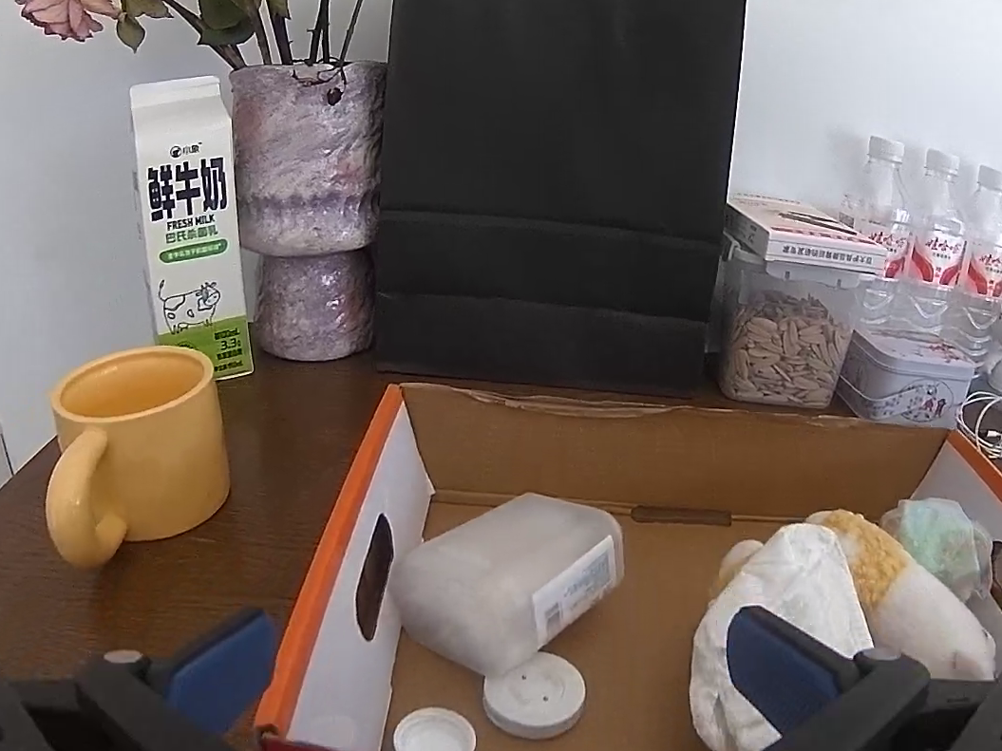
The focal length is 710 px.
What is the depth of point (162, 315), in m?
0.479
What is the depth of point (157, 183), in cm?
43.4
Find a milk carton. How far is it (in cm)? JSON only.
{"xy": [186, 192], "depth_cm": 44.9}
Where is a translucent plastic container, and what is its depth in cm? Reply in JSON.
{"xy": [482, 594], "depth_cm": 27.1}
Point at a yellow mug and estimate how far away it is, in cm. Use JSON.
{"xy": [139, 470], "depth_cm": 32.6}
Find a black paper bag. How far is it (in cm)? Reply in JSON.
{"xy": [561, 102], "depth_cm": 46.1}
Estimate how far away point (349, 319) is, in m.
0.564
